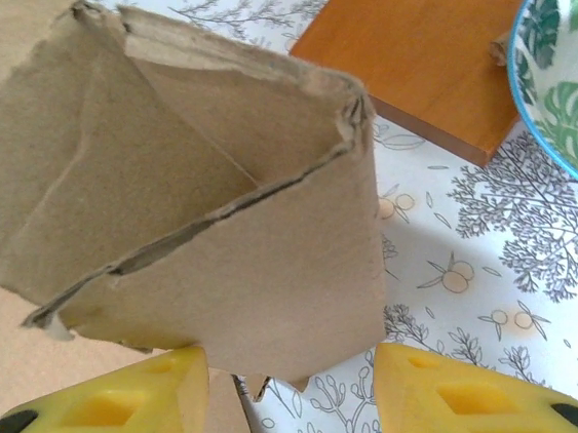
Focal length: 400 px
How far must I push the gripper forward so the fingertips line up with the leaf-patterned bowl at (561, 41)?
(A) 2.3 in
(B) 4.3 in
(B)
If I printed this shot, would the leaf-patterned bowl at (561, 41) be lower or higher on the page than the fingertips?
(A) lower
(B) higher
(B)
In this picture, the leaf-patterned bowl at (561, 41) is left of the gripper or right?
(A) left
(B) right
(B)
